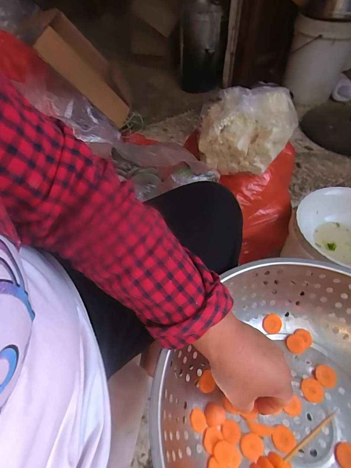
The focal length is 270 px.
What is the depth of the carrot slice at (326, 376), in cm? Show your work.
Edges: (324, 364), (325, 387)
Real size ≈ 3.1 cm
Size in the image = √((325 − 324)² + (387 − 364)²) = 23 px
Depth = focal length × real size ÷ size in the image = 270 × 3.1 ÷ 23 = 36.4 cm
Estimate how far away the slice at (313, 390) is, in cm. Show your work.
Edges: (312, 377), (312, 402)
Real size ≈ 3.3 cm
Size in the image = 402 − 377 = 25 px
Depth = focal length × real size ÷ size in the image = 270 × 3.3 ÷ 25 = 35.6 cm
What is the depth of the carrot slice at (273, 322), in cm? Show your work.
Edges: (272, 313), (272, 334)
Real size ≈ 3.0 cm
Size in the image = 334 − 313 = 21 px
Depth = focal length × real size ÷ size in the image = 270 × 3.0 ÷ 21 = 38.6 cm
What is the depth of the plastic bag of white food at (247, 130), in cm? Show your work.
Edges: (199, 127), (296, 127)
Real size ≈ 22.8 cm
Size in the image = 296 − 199 = 97 px
Depth = focal length × real size ÷ size in the image = 270 × 22.8 ÷ 97 = 63.5 cm
